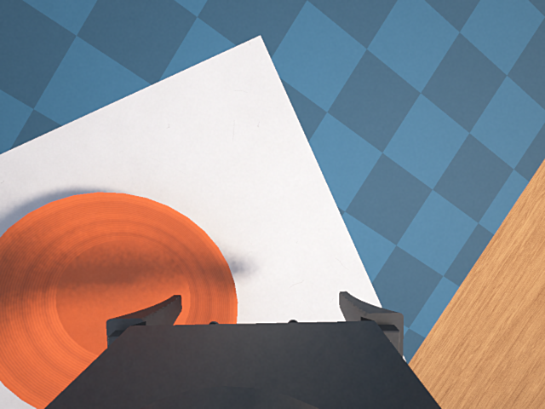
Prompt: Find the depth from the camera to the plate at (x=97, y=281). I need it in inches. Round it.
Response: 7

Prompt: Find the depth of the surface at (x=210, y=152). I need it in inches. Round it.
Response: 7

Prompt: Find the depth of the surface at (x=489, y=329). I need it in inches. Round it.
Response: 46

